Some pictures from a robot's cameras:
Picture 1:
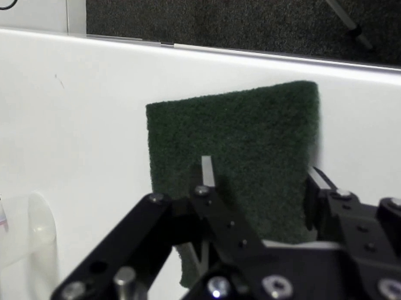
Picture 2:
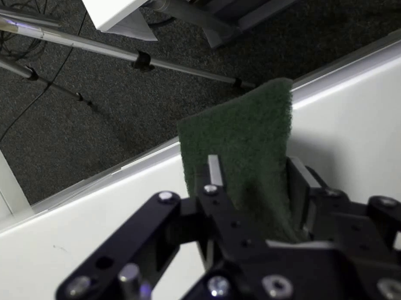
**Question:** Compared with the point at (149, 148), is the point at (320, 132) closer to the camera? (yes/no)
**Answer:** Yes.

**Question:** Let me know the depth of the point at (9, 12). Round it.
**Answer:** 48 centimetres.

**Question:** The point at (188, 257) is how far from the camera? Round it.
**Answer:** 29 centimetres.

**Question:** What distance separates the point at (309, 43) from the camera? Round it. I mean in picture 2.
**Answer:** 100 centimetres.

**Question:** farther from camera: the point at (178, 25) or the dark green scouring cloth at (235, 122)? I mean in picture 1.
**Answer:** The point at (178, 25).

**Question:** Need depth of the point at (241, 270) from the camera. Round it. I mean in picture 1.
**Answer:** 8 centimetres.

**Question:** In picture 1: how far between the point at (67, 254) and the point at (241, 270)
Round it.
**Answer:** 36 centimetres.

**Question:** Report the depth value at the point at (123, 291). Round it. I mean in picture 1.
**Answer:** 8 centimetres.

